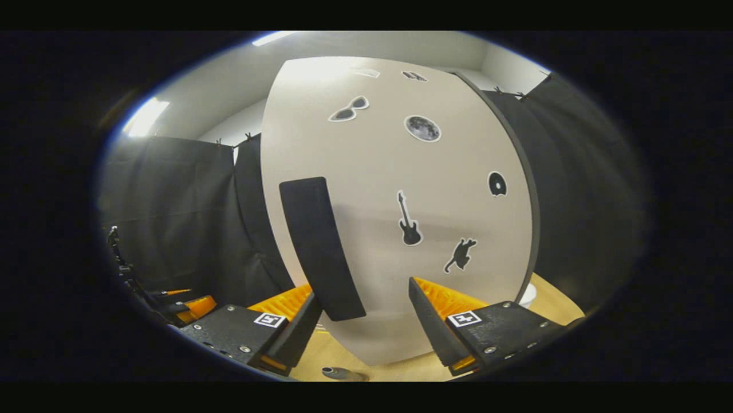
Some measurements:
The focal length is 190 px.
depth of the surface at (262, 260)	109.1cm
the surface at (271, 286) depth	111.4cm
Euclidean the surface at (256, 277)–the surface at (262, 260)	15.7cm
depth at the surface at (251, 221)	106.8cm
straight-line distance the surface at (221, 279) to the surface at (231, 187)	77.6cm
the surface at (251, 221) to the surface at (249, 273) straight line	41.7cm
